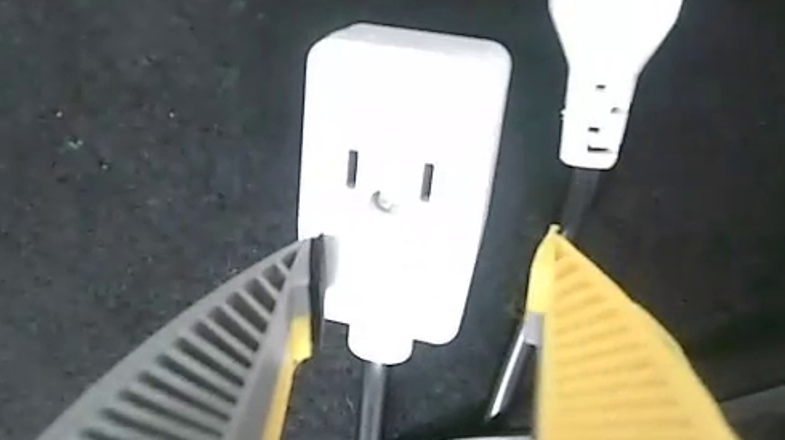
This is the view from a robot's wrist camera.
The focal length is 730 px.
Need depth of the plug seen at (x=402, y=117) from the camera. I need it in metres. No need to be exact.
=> 0.11
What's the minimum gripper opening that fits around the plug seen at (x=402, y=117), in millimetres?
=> 29
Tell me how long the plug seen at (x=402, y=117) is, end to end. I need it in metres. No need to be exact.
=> 0.06
